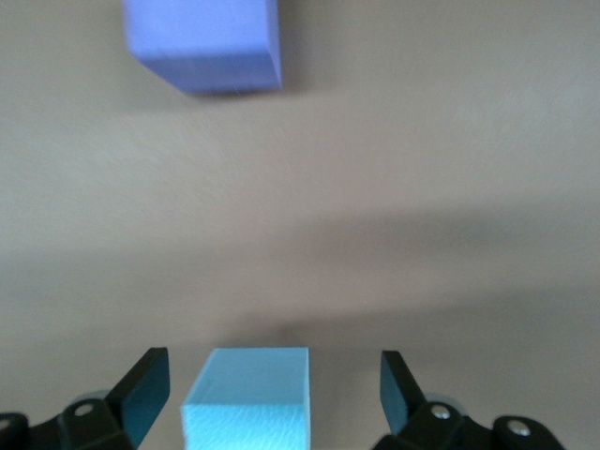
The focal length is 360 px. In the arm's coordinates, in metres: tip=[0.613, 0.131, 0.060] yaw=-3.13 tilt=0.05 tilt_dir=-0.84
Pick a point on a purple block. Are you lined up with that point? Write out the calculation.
Purple block: at (206, 41)
Where the gripper would land: (287, 314)
Gap right in the picture ≈ -0.027 m
Gap up in the picture ≈ 0.138 m
Picture right, in the arm's axes = (cos(yaw), sin(yaw)) = (cos(-3.13), sin(-3.13)) = (-1.000, -0.012)
Picture up, in the arm's axes = (-sin(yaw), cos(yaw)) = (0.012, -1.000)
Move = gap right · picture right + gap up · picture up = -0.027 · (-1.000, -0.012) + 0.138 · (0.012, -1.000) = (0.029, -0.138) m
Goal = tip + move = (0.613, 0.131) + (0.029, -0.138) = (0.642, -0.007) m
Length of the move = √(0.029² + (-0.138)²) = 0.141 m
Lined up (within 0.02 m)? 0.141 ≥ 0.02, so no
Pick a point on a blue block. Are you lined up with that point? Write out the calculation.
Blue block: at (249, 397)
Where the gripper would land: (287, 314)
Gap right in the picture ≈ -0.014 m
Gap up in the picture ≈ -0.020 m
Picture right, in the arm's axes = (cos(yaw), sin(yaw)) = (cos(-3.13), sin(-3.13)) = (-1.000, -0.012)
Picture up, in the arm's axes = (-sin(yaw), cos(yaw)) = (0.012, -1.000)
Move = gap right · picture right + gap up · picture up = -0.014 · (-1.000, -0.012) + (-0.020) · (0.012, -1.000) = (0.014, 0.020) m
Goal = tip + move = (0.613, 0.131) + (0.014, 0.020) = (0.627, 0.151) m
Length of the move = √(0.014² + 0.020²) = 0.024 m
Lined up (within 0.02 m)? 0.024 ≥ 0.02, so no
